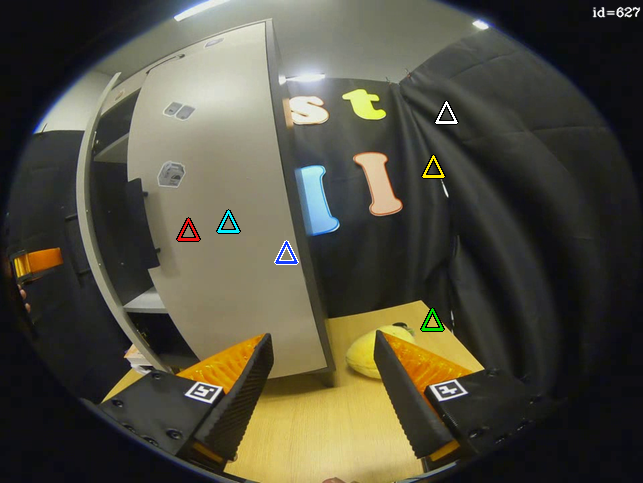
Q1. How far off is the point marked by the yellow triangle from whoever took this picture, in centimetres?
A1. 84 centimetres

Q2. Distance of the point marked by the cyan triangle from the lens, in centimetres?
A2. 28 centimetres

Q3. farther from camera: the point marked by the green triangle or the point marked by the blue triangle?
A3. The point marked by the green triangle

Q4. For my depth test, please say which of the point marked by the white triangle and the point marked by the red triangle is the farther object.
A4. The point marked by the white triangle

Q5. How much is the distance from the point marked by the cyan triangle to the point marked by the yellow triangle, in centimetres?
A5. 94 centimetres

